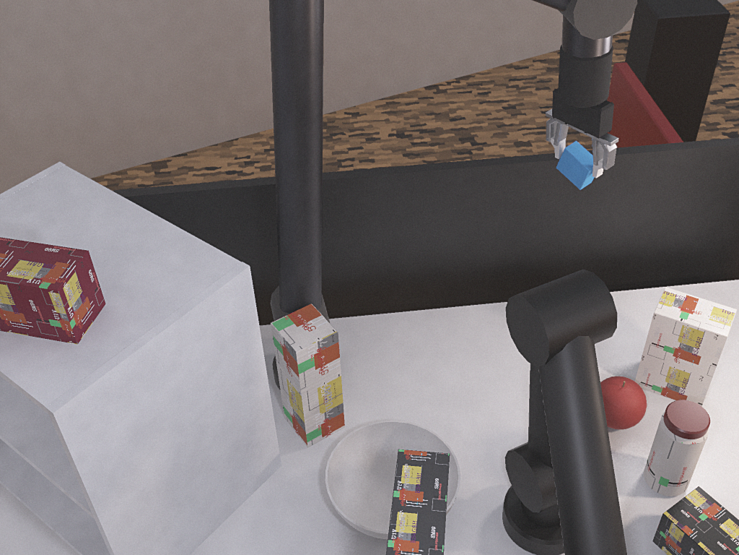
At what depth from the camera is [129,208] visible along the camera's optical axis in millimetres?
1048

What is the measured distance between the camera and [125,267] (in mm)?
965

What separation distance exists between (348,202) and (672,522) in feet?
2.185

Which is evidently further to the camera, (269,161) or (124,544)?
(269,161)

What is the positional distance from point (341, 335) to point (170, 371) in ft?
1.680

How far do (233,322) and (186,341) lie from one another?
0.236 feet

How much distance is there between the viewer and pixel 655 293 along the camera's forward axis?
1462 mm

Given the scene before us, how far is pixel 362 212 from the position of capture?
137.1 centimetres

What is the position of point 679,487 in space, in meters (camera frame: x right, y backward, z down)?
(0.420, -1.140, 0.284)

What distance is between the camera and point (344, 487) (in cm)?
116.2

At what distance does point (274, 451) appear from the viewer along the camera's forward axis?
1180 mm

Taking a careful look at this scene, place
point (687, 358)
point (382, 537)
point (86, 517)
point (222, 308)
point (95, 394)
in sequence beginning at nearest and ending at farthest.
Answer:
point (95, 394) < point (222, 308) < point (382, 537) < point (86, 517) < point (687, 358)

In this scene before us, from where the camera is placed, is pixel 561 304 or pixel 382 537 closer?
pixel 561 304

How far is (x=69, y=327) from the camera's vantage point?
858 millimetres

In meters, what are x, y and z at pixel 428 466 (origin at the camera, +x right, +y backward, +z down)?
(0.059, -0.850, 0.191)

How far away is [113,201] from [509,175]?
627 mm

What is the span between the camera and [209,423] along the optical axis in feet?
3.359

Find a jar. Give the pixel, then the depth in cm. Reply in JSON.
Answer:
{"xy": [677, 447], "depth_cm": 108.6}
